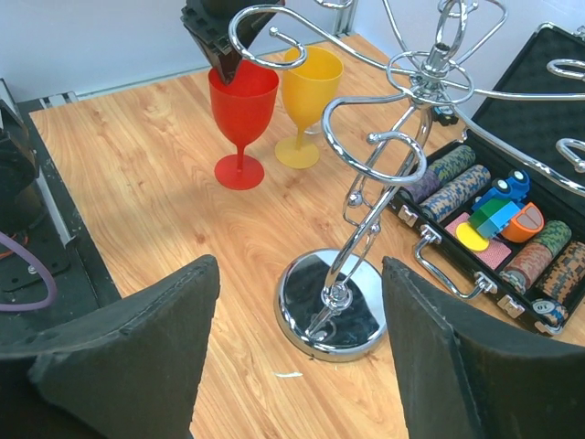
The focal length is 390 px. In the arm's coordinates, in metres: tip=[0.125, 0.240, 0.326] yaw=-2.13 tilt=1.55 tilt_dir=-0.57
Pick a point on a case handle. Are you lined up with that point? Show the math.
Case handle: pixel (485, 285)
Spot straight below the gripper: (258, 430)
Offset right in the picture ≈ 0.277 m
Offset up in the picture ≈ 0.171 m
Picture right, in the arm's axes = (cos(yaw), sin(yaw)) = (cos(-2.13), sin(-2.13)) = (-0.531, -0.848)
Picture up, in the arm's axes = (-sin(yaw), cos(yaw)) = (0.848, -0.531)
Move = offset right × picture right + offset up × picture up = 0.277 × (-0.531, -0.848) + 0.171 × (0.848, -0.531) = (-0.002, -0.326) m
Goal = tip + move = (0.125, 0.240) + (-0.002, -0.326) = (0.123, -0.086) m
Distance to move = √((-0.002)² + (-0.326)²) = 0.326 m
Lined up (within 0.02 m)? 0.326 ≥ 0.02, so no
